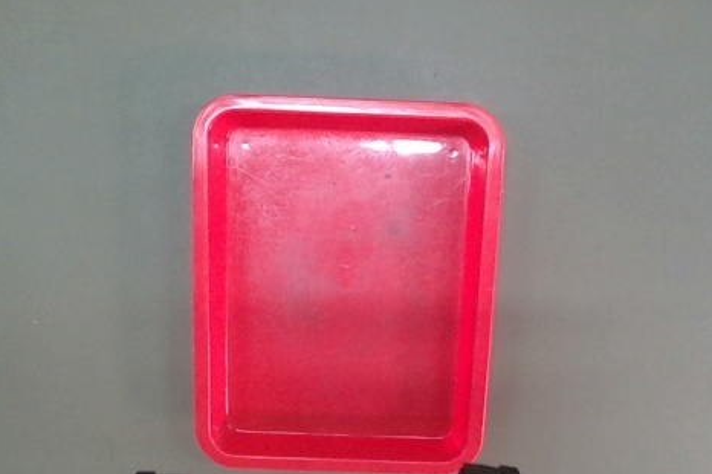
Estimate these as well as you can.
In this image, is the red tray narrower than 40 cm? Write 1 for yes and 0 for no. 1
